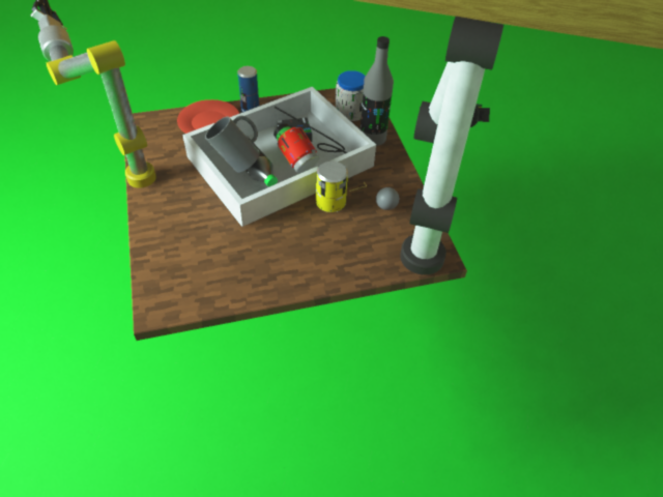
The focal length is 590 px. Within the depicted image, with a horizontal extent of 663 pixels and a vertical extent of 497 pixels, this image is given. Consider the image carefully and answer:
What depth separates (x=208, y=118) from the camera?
1678 mm

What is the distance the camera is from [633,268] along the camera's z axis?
2.451 meters

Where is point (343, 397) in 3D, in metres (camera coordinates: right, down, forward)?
(0.041, 0.516, 2.037)

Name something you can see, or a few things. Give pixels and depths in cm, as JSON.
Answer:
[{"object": "can", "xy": [248, 88], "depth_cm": 162.5}, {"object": "mug", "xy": [233, 142], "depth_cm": 139.3}, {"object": "plate", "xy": [204, 114], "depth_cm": 169.0}, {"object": "bottle", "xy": [377, 95], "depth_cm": 150.3}]

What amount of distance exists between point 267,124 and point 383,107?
33.7 centimetres

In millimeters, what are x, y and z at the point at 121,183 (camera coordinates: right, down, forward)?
(-955, -295, 2674)

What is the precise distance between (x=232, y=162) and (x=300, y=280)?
34.4 centimetres

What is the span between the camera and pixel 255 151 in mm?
1438

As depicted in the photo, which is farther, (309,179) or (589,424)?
(589,424)

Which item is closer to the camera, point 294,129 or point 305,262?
point 305,262

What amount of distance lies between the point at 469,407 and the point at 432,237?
3.220 feet

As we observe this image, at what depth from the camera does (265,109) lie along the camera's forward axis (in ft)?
5.277

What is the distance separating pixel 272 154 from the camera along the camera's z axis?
1589 mm

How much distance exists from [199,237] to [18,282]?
130.0 centimetres

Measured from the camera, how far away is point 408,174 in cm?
156.1

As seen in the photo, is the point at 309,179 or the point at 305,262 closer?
the point at 305,262

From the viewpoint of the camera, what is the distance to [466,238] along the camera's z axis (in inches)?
99.52

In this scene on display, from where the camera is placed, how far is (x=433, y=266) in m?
1.322
